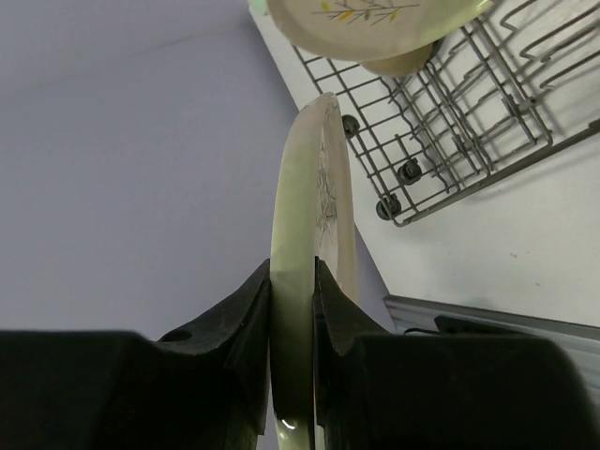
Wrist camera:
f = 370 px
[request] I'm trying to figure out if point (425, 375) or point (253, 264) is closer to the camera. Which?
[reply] point (425, 375)
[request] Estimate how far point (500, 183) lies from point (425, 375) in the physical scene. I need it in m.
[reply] ~0.427m
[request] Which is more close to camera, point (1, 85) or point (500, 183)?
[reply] point (500, 183)
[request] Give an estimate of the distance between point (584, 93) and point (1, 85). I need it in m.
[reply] ~0.920m
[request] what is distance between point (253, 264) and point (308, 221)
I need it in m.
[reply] ~0.683m
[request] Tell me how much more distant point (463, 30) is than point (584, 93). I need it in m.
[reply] ~0.063m
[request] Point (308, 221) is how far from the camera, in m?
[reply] ~0.117m
